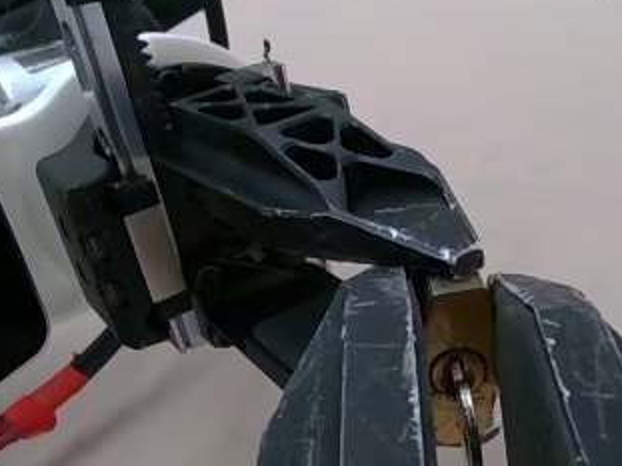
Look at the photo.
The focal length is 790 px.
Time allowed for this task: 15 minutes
Q1. Let me know the depth of pixel (459, 381). Measure in cm. Roughly is fine.
A1. 10 cm.

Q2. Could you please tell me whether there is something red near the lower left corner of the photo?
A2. Yes, there is a red section on a cable near the lower left corner.

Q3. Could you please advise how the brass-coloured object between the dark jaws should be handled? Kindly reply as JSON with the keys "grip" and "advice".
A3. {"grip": "firm and steady on its sides", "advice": "Keep it from twisting, and avoid bending the thin metal piece at its front."}

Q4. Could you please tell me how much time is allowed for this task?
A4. The time allowed for this task is 15 minutes.

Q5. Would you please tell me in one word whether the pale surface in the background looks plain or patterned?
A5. Plain

